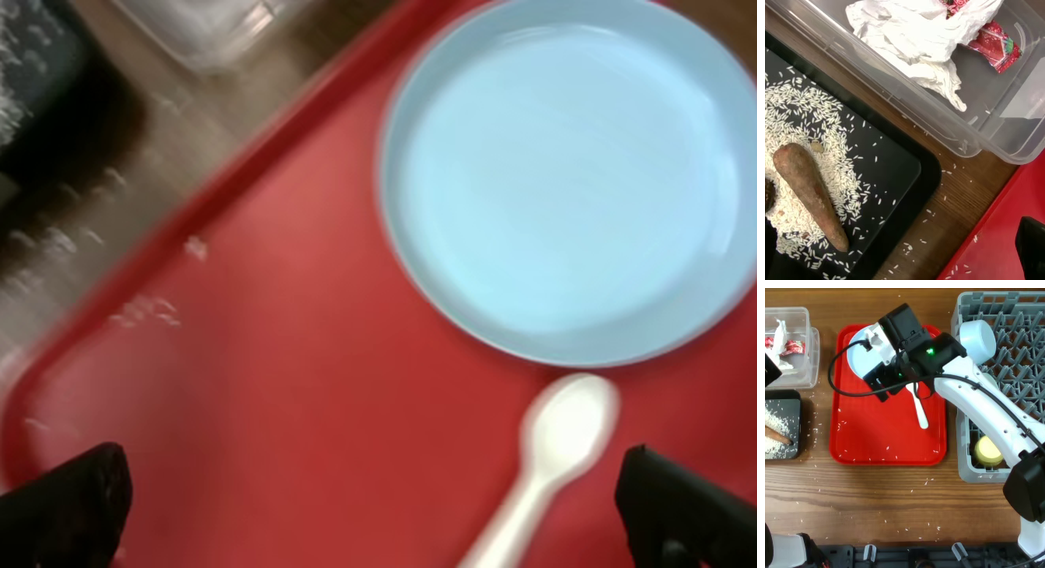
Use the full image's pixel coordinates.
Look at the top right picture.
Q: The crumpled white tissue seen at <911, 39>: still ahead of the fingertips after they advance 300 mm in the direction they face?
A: no
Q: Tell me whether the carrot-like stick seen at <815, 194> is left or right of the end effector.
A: left
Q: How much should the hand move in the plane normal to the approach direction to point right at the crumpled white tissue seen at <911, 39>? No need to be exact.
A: right 16 mm; up 52 mm
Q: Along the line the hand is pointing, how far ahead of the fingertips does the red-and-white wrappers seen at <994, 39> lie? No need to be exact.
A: 222 mm
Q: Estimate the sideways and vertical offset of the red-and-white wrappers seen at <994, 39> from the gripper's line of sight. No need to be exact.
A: right 106 mm; up 51 mm
